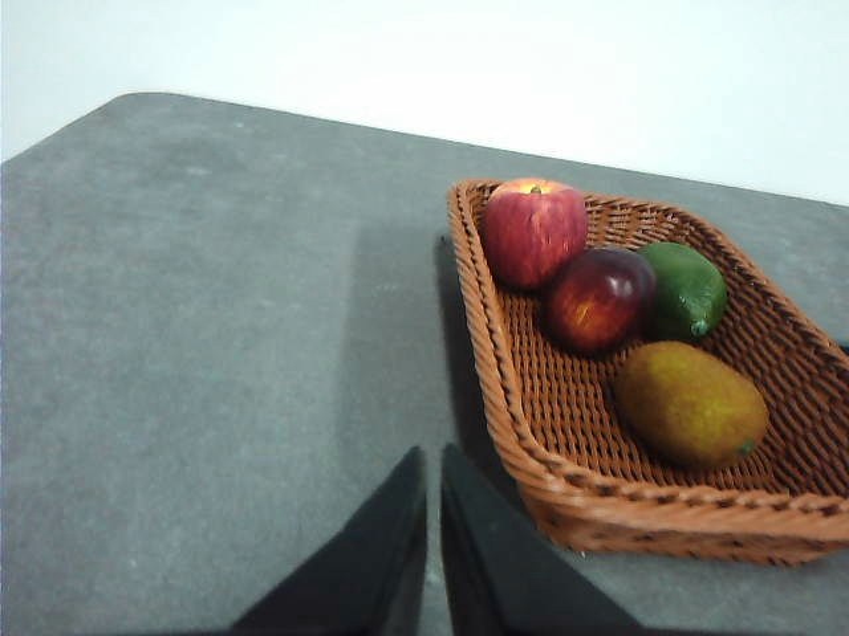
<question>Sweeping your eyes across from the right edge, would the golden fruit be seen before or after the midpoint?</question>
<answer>Before.</answer>
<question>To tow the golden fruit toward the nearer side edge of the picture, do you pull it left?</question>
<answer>No.</answer>
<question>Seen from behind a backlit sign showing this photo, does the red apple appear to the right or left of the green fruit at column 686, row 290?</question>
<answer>Right.</answer>
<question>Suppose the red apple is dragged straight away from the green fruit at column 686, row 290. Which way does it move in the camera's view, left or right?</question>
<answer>Left.</answer>
